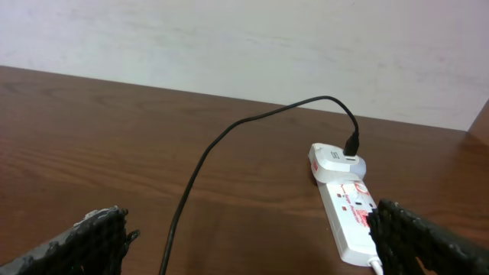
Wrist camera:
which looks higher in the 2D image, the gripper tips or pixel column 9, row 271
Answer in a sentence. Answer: The gripper tips are higher in the 2D image.
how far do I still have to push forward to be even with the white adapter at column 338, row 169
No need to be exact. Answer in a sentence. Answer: In the pointing direction, the distance still to close between the jaws and the white adapter is 21 cm.
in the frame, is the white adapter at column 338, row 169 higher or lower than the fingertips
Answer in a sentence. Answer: The white adapter at column 338, row 169 is higher in the frame.
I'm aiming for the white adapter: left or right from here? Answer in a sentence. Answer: To grasp the white adapter, the jaws have to slide right.
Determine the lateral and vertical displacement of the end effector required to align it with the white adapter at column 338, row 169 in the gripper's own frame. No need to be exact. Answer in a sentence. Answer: Aligning the claw with the white adapter at column 338, row 169 in the gripper's own frame takes 13 cm right and 11 cm down.
